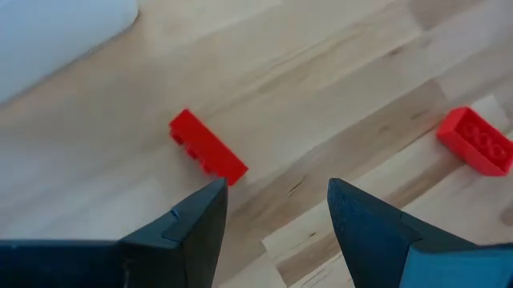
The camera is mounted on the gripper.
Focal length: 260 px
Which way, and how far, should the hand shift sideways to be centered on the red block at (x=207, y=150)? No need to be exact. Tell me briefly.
2 in to the left, more or less.
